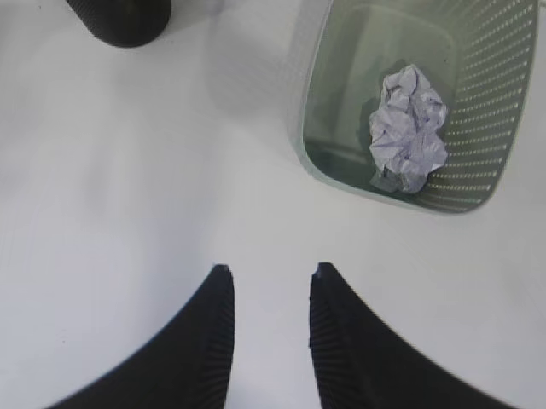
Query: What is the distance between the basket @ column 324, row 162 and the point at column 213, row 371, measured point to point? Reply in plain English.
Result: The direct distance between the basket @ column 324, row 162 and the point at column 213, row 371 works out to 30.7 centimetres.
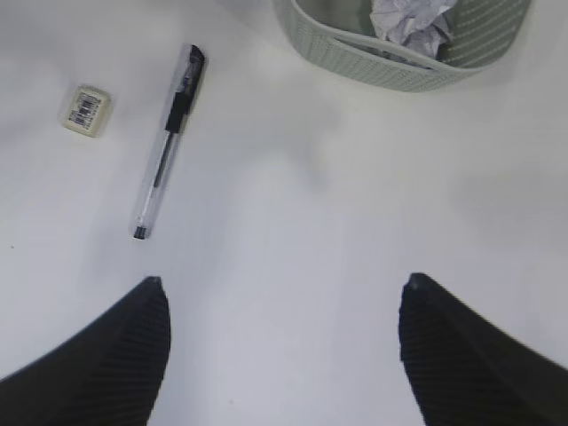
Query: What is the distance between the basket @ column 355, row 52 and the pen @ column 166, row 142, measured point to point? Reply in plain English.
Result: The direct distance between the basket @ column 355, row 52 and the pen @ column 166, row 142 works out to 15.3 centimetres.
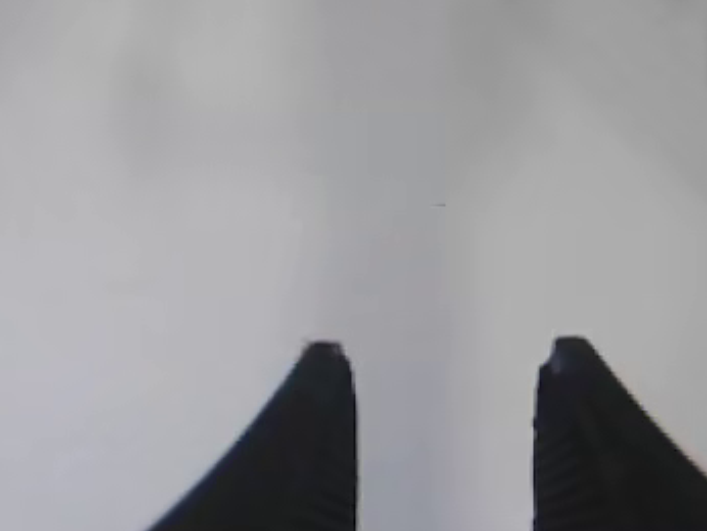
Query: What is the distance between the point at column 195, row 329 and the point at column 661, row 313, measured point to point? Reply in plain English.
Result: The direct distance between the point at column 195, row 329 and the point at column 661, row 313 works out to 14.8 centimetres.
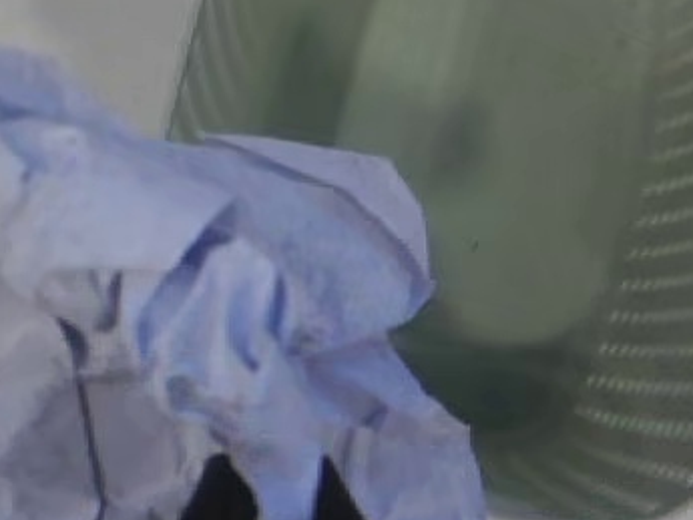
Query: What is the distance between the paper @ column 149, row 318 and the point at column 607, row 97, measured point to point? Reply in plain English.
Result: The direct distance between the paper @ column 149, row 318 and the point at column 607, row 97 works out to 26.9 centimetres.
